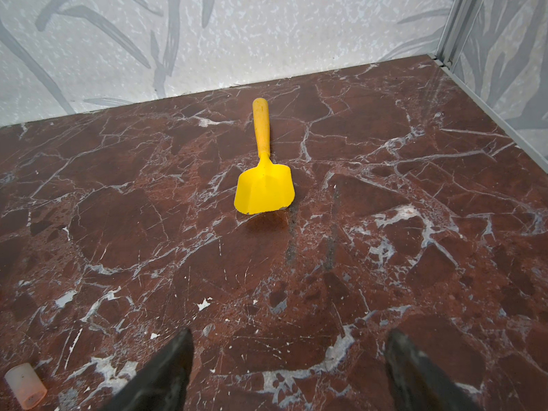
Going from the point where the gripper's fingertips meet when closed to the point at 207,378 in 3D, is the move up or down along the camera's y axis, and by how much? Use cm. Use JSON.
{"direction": "down", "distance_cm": 8.6}

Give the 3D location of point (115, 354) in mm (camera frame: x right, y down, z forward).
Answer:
(-145, 129, 221)

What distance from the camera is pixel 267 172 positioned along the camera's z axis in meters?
0.31

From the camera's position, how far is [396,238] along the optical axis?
240 mm

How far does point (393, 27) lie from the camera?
1.444ft

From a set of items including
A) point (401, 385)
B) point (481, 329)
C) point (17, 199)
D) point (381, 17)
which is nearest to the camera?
point (401, 385)

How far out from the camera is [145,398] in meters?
0.06

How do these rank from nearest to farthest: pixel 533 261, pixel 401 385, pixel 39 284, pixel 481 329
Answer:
pixel 401 385, pixel 481 329, pixel 533 261, pixel 39 284

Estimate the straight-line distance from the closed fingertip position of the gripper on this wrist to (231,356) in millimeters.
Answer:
138

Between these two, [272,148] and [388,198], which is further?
[272,148]

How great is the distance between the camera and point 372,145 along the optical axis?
0.32m

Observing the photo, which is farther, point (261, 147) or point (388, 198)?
point (261, 147)

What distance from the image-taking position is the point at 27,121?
1.730ft

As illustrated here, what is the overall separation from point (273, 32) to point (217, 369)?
50.3 cm

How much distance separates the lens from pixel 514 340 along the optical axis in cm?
17.6

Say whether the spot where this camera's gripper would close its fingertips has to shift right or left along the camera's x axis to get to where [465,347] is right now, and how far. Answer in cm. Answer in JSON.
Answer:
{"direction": "right", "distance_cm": 15.3}

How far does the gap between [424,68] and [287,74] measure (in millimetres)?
262

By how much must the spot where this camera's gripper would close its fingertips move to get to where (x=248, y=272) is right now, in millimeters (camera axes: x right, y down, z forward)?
(-31, 15, 151)

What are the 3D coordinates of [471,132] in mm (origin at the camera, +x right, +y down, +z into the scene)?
(276, -95, 308)

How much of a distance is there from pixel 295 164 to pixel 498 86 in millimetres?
386

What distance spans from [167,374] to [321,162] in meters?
0.28

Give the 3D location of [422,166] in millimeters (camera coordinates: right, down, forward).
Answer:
(192, -46, 287)

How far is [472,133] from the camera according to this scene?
1.005 ft

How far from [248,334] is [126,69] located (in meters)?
0.52

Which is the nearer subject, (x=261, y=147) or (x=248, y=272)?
(x=248, y=272)

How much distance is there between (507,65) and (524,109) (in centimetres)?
7.7

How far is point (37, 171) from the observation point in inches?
15.83
